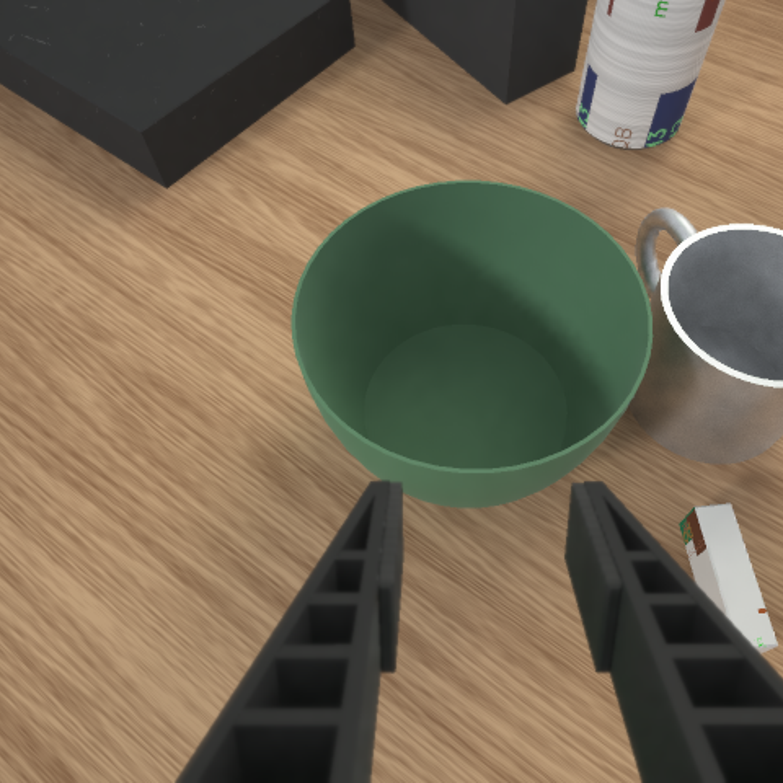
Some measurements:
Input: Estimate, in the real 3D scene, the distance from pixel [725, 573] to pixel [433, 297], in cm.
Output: 18.0 cm
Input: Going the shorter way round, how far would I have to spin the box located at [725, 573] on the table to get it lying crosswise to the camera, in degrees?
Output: 86 deg
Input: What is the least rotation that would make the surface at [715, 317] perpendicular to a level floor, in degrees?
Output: 2 deg
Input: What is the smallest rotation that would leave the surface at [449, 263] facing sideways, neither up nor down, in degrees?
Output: 15 deg
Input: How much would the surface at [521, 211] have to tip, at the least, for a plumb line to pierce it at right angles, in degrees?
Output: 87 deg
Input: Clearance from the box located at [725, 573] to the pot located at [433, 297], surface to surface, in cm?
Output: 4.9 cm
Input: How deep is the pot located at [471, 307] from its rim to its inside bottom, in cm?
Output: 7.8 cm
